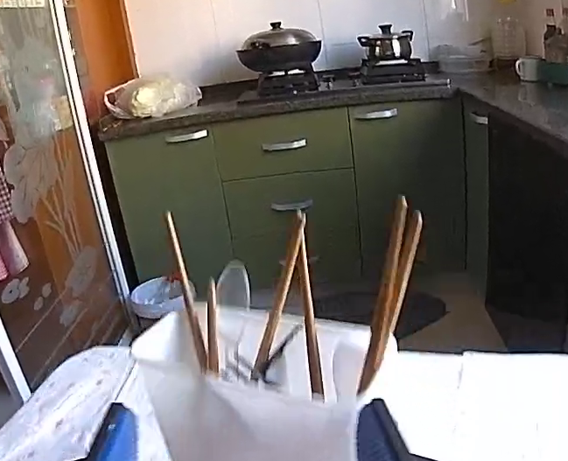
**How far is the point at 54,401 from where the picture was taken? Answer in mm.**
508mm.

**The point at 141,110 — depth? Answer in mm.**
1861mm.

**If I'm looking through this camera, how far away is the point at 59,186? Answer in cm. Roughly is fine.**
157cm.

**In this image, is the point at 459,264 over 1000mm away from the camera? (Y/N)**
Y.

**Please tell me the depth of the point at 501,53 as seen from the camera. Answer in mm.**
2118mm.

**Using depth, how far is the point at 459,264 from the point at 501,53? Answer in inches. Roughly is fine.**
37in.

